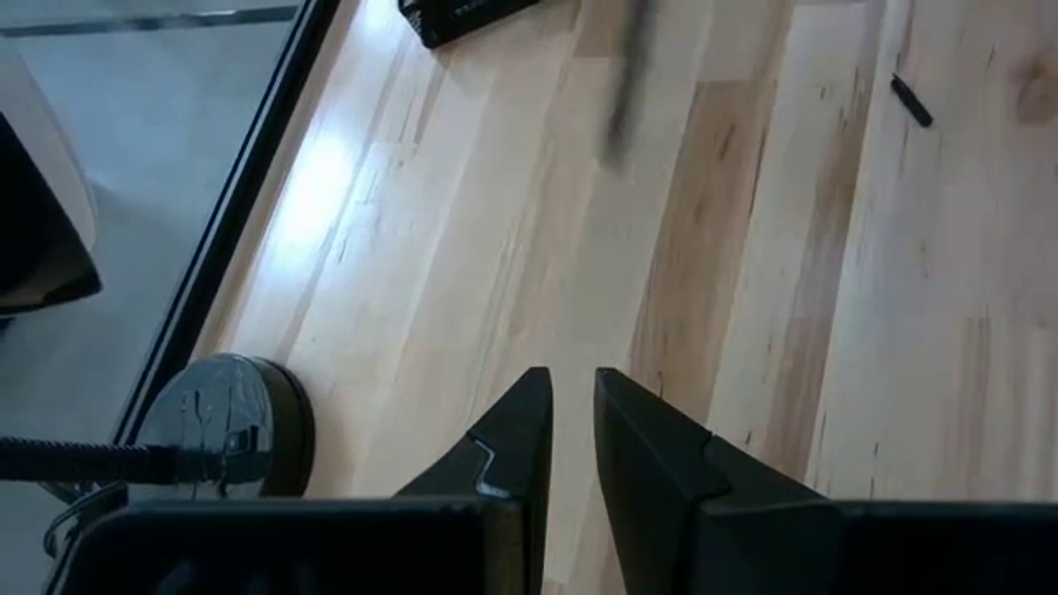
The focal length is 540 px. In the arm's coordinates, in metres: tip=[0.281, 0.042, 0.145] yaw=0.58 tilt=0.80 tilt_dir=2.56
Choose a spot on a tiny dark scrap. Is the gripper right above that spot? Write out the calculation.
Tiny dark scrap: at (901, 90)
Where the gripper would land: (686, 457)
Error right in the picture ~ 0.122 m
Error up in the picture ~ 0.169 m
Picture right, in the arm's axes = (cos(yaw), sin(yaw)) = (cos(0.58), sin(0.58)) = (0.836, 0.548)
Picture up, in the arm's axes = (-sin(yaw), cos(yaw)) = (-0.548, 0.836)
Move = error right * picture right + error up * picture up = 0.122 * (0.836, 0.548) + 0.169 * (-0.548, 0.836) = (0.009, 0.208) m
Target = tip + move = (0.281, 0.042) + (0.009, 0.208) = (0.290, 0.250) m
Length of the move = sqrt(0.009**2 + 0.208**2) = 0.208 m
Lined up (within 0.02 m)? 0.208 >= 0.02, so no
